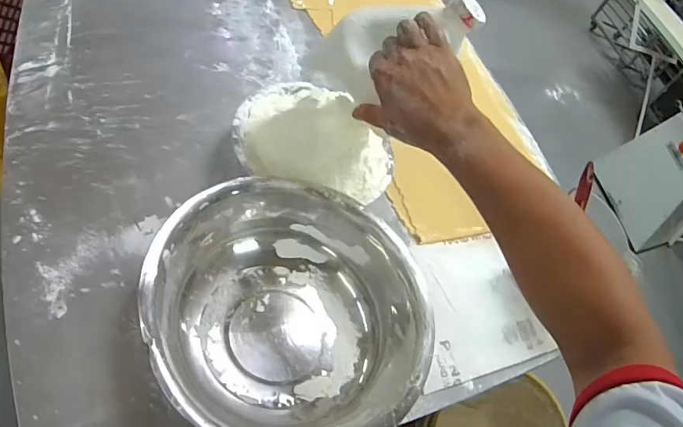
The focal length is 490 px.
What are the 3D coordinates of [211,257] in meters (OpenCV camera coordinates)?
(-0.172, 0.058, 0.626)

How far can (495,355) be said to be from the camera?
0.721 metres

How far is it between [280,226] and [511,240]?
0.375m

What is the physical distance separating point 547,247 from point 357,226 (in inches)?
12.88

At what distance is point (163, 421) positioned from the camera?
53.2 cm

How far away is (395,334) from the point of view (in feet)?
1.993

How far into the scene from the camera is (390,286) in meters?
0.639

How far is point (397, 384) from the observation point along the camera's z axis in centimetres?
55.6

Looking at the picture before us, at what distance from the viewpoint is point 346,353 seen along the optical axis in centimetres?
64.9

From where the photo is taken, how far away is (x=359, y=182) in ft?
2.384

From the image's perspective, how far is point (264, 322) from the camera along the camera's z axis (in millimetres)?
643

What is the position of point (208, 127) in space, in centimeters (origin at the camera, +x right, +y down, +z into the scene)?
(-22.2, -14.8, 78.9)

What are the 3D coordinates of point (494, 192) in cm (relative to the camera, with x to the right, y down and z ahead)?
(13.1, -2.0, 40.1)

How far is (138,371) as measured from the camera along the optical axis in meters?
0.553

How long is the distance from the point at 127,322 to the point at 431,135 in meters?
0.447

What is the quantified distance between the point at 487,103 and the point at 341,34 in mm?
631

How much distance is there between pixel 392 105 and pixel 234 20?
0.660 meters
